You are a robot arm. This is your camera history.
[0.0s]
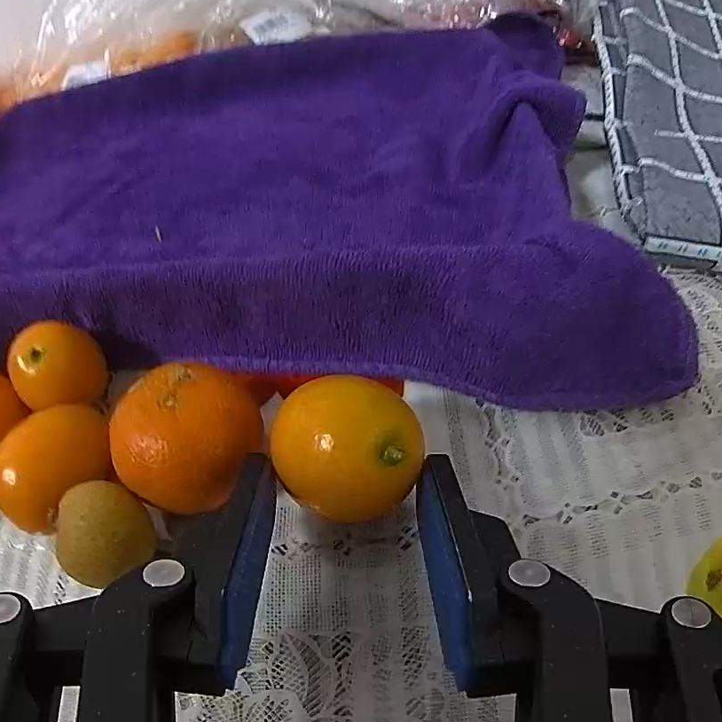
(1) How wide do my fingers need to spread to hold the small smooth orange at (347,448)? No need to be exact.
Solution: The small smooth orange at (347,448): about 34 millimeters.
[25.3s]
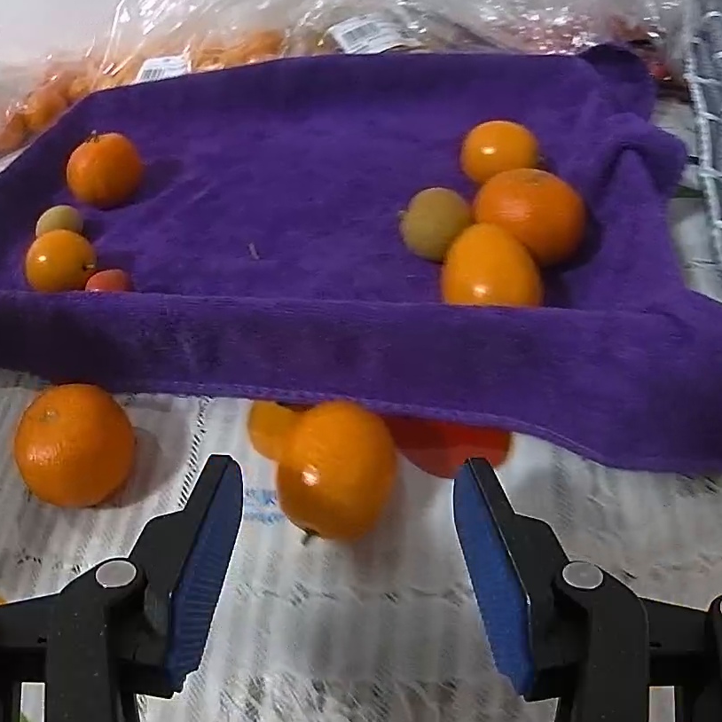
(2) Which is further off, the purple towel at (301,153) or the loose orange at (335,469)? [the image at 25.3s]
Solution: That would be the purple towel.
